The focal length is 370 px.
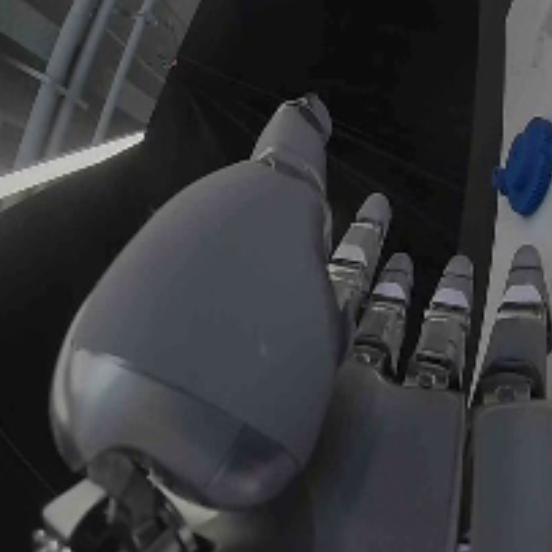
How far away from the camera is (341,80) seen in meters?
1.280

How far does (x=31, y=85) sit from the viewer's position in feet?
6.721

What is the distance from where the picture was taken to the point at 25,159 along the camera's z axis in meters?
2.006

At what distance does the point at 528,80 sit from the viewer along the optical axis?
0.815 feet

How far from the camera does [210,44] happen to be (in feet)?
4.838

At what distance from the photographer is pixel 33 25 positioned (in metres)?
1.771

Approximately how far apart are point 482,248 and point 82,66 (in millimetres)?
2449

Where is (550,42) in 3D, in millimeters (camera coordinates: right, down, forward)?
(216, -127, 209)

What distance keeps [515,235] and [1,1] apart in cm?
253.7

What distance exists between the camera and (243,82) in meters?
1.400

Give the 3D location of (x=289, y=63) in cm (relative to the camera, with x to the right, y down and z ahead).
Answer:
(5.7, -67.6, 135.6)

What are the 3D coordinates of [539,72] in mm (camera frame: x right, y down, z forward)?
(213, -114, 227)

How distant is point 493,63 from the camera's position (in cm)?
37.8

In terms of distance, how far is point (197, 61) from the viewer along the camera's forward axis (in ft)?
4.869
